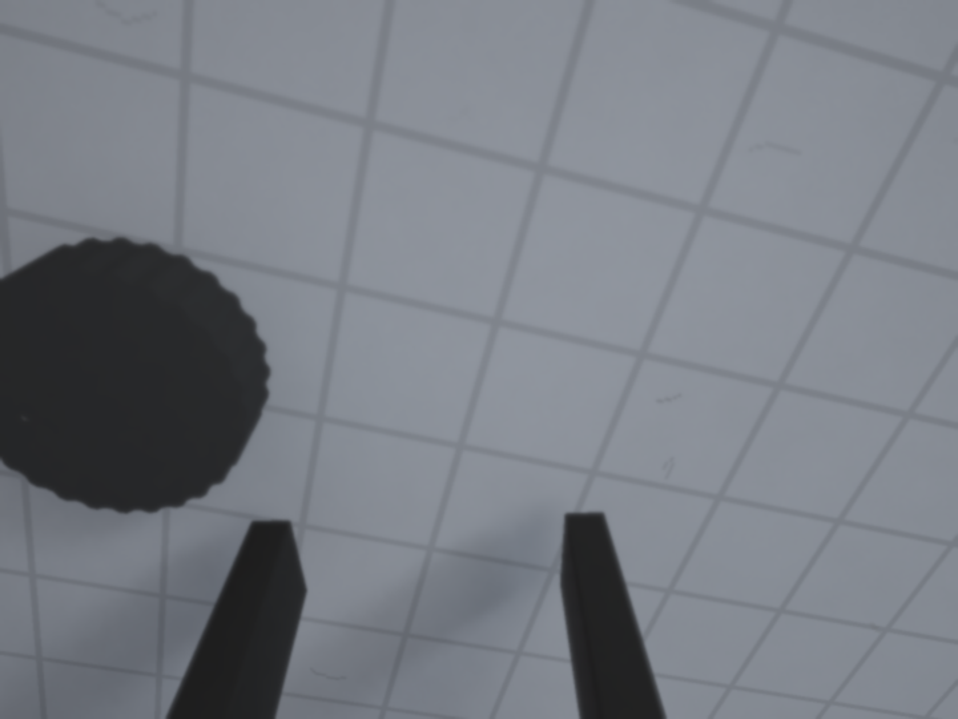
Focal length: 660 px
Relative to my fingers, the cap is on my left.
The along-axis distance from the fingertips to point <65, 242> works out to 1.5 centimeters.
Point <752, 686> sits 9.5 centimeters from the gripper's fingertips.
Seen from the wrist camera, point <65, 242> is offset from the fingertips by 5.8 centimeters to the left.
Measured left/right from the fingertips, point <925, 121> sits 7.8 centimeters to the right.
